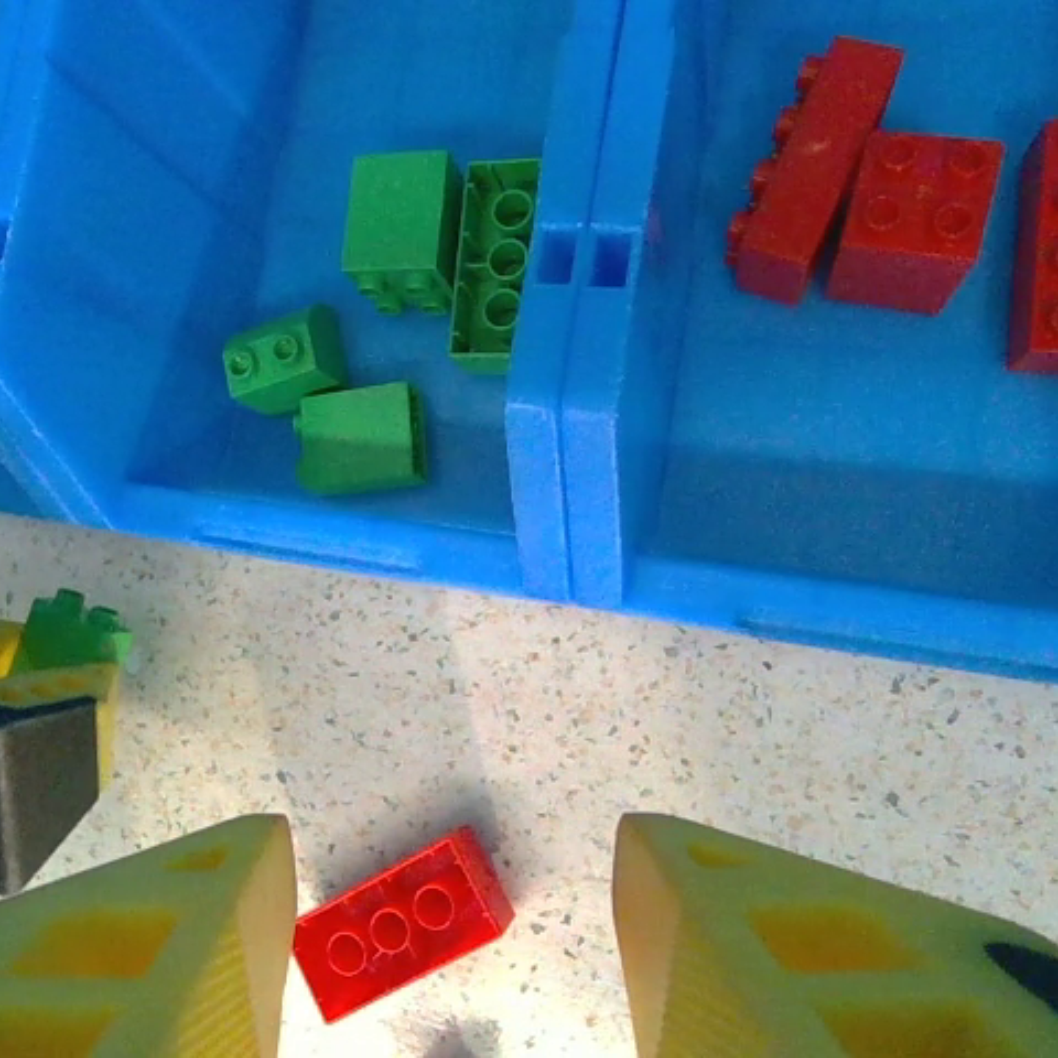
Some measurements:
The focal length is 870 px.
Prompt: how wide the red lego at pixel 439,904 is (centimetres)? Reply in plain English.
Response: The width of the red lego at pixel 439,904 is 3.0 cm.

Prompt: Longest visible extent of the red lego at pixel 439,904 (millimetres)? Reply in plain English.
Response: The maximum extent of the red lego at pixel 439,904 is roughly 66 mm.

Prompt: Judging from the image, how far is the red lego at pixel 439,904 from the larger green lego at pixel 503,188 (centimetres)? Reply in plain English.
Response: A string stretched from the red lego at pixel 439,904 to the larger green lego at pixel 503,188 would measure 22.3 cm.

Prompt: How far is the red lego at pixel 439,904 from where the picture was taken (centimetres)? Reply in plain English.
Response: The red lego at pixel 439,904 is at a depth of 25.3 cm.

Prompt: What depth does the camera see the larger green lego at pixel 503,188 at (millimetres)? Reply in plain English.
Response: Relative to the camera, the larger green lego at pixel 503,188 sits at a depth of 277 mm.

